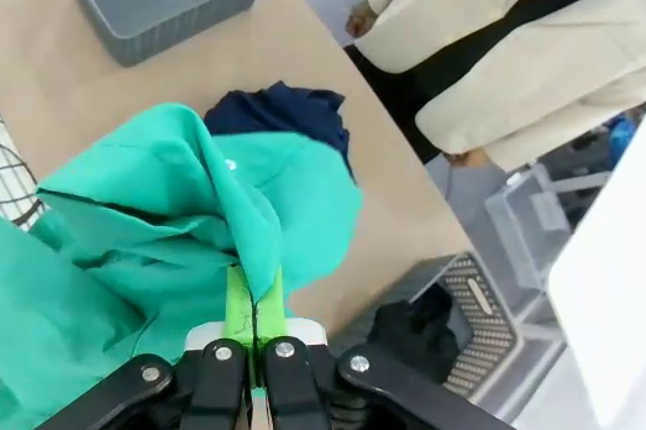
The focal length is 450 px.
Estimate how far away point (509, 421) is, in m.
1.773
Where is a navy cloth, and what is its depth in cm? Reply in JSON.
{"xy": [306, 111], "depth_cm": 66.1}
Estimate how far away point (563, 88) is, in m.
0.664
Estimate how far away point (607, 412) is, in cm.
92.0
